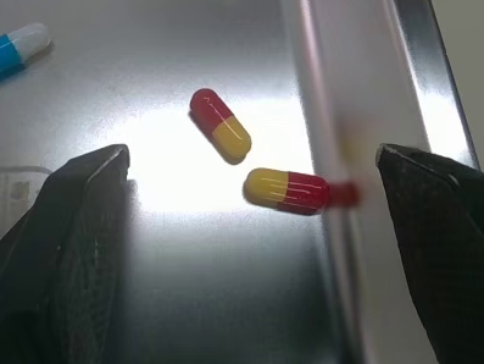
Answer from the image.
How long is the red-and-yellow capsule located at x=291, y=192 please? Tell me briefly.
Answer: Best guess, 2.0 centimetres.
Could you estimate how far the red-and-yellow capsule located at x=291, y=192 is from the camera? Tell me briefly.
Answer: 11.2 centimetres from the camera.
